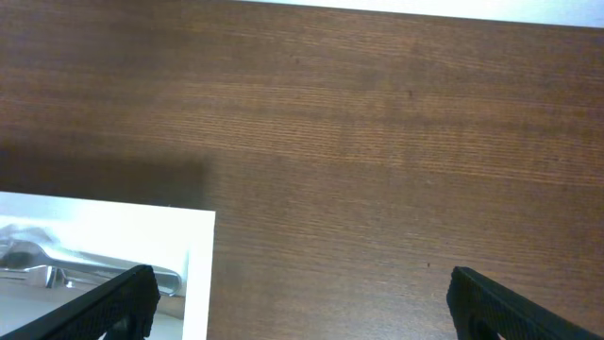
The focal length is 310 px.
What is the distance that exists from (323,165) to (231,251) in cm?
11.7

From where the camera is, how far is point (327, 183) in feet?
0.941

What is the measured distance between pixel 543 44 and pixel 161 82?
0.370m

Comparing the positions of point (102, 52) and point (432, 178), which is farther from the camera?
point (102, 52)

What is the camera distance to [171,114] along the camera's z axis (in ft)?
0.986

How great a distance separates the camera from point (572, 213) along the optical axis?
272 mm

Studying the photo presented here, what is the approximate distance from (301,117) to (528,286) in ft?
0.834

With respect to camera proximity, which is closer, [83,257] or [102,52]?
[83,257]

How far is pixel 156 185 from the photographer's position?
29.5cm

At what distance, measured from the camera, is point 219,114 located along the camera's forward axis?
0.298 m

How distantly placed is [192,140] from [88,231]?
5.20 inches

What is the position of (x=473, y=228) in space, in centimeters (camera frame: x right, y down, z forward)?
(15.8, 5.4, 27.6)

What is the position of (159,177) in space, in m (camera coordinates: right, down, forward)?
(-0.135, 0.008, 0.296)

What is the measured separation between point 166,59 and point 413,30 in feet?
0.806

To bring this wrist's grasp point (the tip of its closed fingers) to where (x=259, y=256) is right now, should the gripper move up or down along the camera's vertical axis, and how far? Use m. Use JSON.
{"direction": "down", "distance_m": 0.046}

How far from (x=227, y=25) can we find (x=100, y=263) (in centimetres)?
26.1

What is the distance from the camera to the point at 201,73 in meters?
0.303

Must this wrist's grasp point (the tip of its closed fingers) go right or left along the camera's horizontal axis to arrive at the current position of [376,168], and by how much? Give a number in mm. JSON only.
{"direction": "right", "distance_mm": 72}

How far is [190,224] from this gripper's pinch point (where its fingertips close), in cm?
16.8

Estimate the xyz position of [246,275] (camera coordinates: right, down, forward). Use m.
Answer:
(-0.049, 0.099, 0.283)

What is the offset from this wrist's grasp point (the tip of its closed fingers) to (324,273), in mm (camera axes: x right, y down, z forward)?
(23, 61, 185)

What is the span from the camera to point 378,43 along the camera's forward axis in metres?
0.295

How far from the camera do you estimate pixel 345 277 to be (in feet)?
0.912

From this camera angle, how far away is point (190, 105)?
0.300 meters
